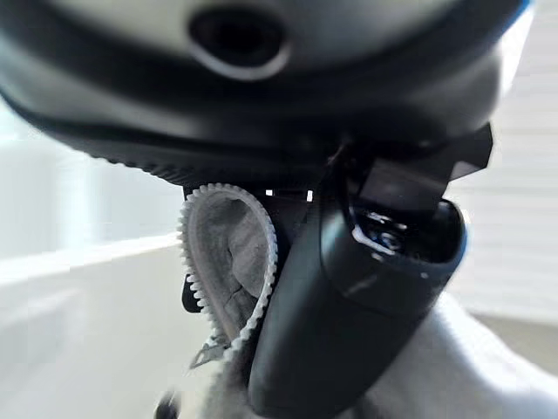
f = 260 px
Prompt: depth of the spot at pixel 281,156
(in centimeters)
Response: It's roughly 6.8 centimeters from the lens.

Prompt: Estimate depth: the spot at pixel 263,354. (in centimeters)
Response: Roughly 8.7 centimeters from the viewpoint.

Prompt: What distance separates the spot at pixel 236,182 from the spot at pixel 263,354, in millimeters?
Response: My estimate is 57 millimeters.

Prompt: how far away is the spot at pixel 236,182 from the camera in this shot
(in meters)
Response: About 0.087 meters.

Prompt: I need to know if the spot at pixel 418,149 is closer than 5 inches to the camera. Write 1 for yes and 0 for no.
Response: 1

